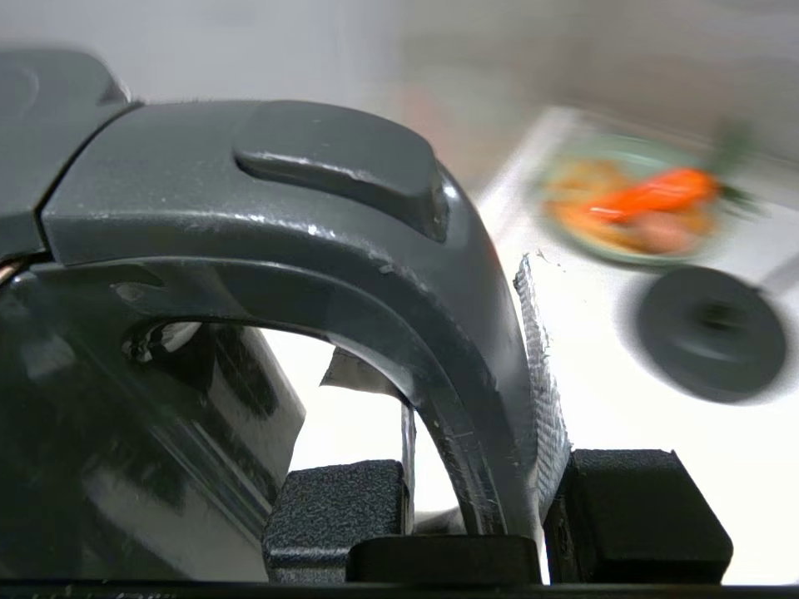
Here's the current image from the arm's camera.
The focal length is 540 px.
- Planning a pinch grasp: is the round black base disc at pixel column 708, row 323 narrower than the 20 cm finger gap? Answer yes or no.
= yes
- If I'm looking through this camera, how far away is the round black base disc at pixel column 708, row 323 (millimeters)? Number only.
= 494
